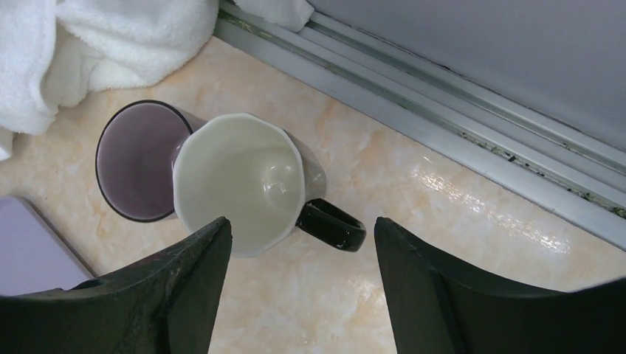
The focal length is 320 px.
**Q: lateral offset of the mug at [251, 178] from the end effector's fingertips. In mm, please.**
Left by 52 mm.

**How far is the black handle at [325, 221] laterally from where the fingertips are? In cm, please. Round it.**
Right by 1 cm.

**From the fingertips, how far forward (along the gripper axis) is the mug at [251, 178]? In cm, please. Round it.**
~11 cm.

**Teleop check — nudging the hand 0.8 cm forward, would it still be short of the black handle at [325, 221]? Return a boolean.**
True

